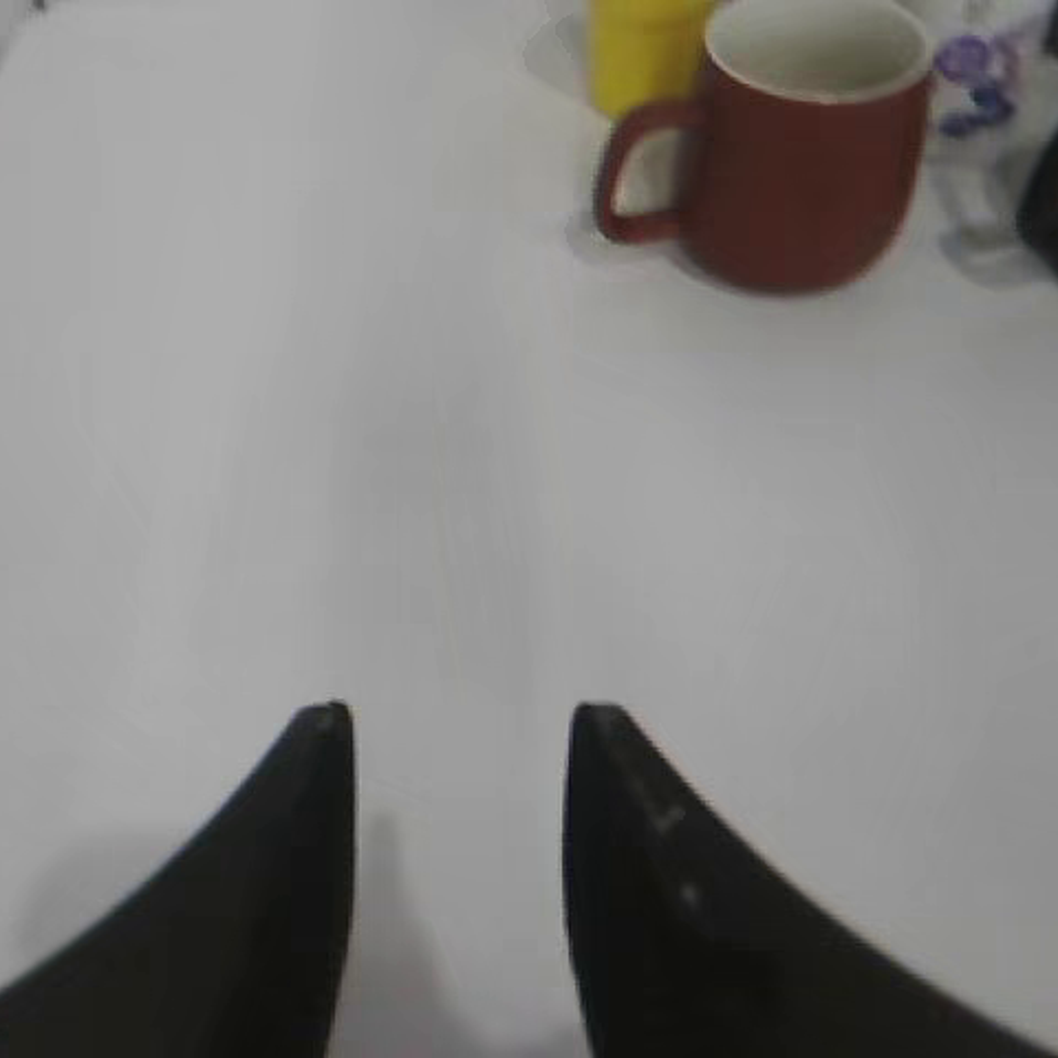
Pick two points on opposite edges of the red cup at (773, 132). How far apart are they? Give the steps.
Physical size ≈ 9.8 cm
Opposite edges: (644, 103), (917, 166)
Apparent size = sqrt((917 - 644)^2 + (166 - 103)^2) = 280 px
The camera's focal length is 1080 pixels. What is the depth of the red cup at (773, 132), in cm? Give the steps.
Distance = focal length * physical size / apparent size = 1080 * 9.8 / 280 = 37.8 cm
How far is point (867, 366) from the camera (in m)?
0.39
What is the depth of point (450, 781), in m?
0.30
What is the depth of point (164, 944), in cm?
7.3
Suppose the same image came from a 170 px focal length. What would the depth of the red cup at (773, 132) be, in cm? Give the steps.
Distance = focal length * physical size / apparent size = 170 * 9.8 / 280 = 6.0 cm
